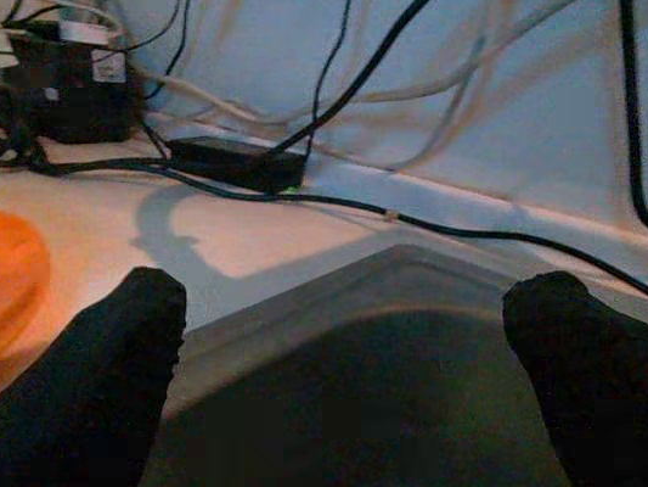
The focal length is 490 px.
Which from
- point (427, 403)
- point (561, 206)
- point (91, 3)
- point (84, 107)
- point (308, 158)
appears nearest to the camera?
point (427, 403)

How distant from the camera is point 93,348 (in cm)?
7.0

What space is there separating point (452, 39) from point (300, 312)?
227 millimetres

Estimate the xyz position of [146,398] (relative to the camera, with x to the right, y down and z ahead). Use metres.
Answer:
(-0.029, 0.025, 0.078)

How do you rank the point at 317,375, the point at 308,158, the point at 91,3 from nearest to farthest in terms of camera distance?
the point at 317,375
the point at 308,158
the point at 91,3

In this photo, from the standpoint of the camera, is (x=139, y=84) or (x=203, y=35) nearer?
(x=203, y=35)

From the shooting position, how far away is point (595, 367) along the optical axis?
2.94 inches

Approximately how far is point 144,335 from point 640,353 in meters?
0.075

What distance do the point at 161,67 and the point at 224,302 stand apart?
420 millimetres

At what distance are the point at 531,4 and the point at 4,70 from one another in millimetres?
538

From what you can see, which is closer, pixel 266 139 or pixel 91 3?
pixel 266 139

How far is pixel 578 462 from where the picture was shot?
2.99 inches

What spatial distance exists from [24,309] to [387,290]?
18.5 centimetres

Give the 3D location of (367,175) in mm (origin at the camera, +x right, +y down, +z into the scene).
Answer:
(39, -60, 435)

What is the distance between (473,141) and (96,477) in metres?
0.357

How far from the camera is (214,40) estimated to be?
0.504m

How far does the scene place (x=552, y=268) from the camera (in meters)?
0.340

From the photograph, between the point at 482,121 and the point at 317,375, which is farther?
the point at 482,121

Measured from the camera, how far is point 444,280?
31.1 centimetres

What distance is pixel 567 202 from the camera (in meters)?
0.346

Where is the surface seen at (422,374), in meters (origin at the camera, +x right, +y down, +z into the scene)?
(0.057, 0.076, 0.281)

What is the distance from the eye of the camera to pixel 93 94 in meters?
0.544

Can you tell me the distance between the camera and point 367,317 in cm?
26.4
